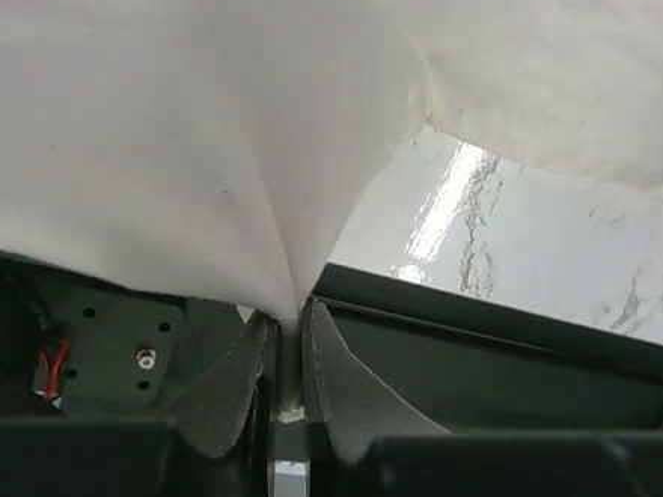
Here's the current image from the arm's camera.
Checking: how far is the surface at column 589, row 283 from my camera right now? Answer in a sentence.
The distance from the camera to the surface at column 589, row 283 is 0.410 m.
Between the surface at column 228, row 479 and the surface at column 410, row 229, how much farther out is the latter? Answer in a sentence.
From the viewpoint, the surface at column 410, row 229 is farther than the surface at column 228, row 479 by approximately 0.286 m.
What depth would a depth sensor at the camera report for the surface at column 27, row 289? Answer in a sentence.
The range from the camera to the surface at column 27, row 289 is 0.283 m.
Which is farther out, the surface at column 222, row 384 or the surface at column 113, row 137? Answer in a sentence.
Of the surface at column 222, row 384 and the surface at column 113, row 137, the camera is farther from the surface at column 113, row 137.
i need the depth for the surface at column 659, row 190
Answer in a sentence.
Along the camera's viewing axis, the surface at column 659, row 190 is 0.388 m out.
